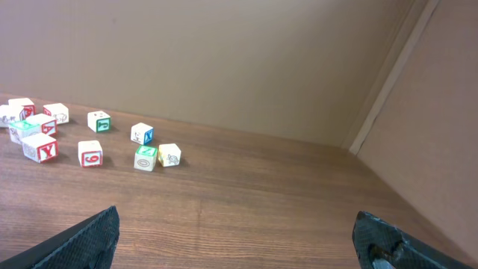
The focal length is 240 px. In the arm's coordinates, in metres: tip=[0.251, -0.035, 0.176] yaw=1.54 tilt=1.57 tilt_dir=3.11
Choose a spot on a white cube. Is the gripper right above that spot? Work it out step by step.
White cube: at (169, 152)
Where the gripper would land: below the picture
Error right in the picture: about -0.079 m
Error up in the picture: about 0.303 m
Picture right, in the arm's axes = (cos(yaw), sin(yaw)) = (cos(1.54), sin(1.54)) = (0.031, 1.000)
Picture up, in the arm's axes = (-sin(yaw), cos(yaw)) = (-1.000, 0.031)
Move = error right * picture right + error up * picture up = -0.079 * (0.031, 1.000) + 0.303 * (-1.000, 0.031) = (-0.305, -0.070) m
New position = tip + move = (0.251, -0.035) + (-0.305, -0.070) = (-0.054, -0.105) m
Distance to move = sqrt((-0.305)^2 + (-0.070)^2) = 0.313 m
Lined up (within 0.02 m)? 0.313 >= 0.02, so no
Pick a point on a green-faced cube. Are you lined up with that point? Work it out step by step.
Green-faced cube: at (146, 152)
Where the gripper would land: below the picture
Error right in the picture: about -0.114 m
Error up in the picture: about 0.281 m
Picture right, in the arm's axes = (cos(yaw), sin(yaw)) = (cos(1.54), sin(1.54)) = (0.031, 1.000)
Picture up, in the arm's axes = (-sin(yaw), cos(yaw)) = (-1.000, 0.031)
Move = error right * picture right + error up * picture up = -0.114 * (0.031, 1.000) + 0.281 * (-1.000, 0.031) = (-0.285, -0.105) m
New position = tip + move = (0.251, -0.035) + (-0.285, -0.105) = (-0.034, -0.140) m
Distance to move = sqrt((-0.285)^2 + (-0.105)^2) = 0.304 m
Lined up (within 0.02 m)? 0.304 >= 0.02, so no
